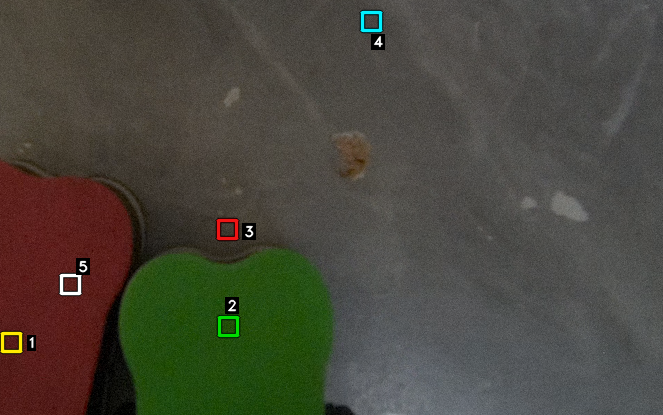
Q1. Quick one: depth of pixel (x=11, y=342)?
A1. 0.077 meters

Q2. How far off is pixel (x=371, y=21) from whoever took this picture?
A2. 0.107 meters

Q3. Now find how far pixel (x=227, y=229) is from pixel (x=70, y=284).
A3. 0.036 meters

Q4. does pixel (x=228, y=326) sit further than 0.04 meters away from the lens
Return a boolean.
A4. True

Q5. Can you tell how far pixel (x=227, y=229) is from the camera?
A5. 0.103 meters

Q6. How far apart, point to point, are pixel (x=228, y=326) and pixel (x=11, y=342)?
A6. 0.041 meters

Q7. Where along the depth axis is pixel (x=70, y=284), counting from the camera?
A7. 0.079 meters

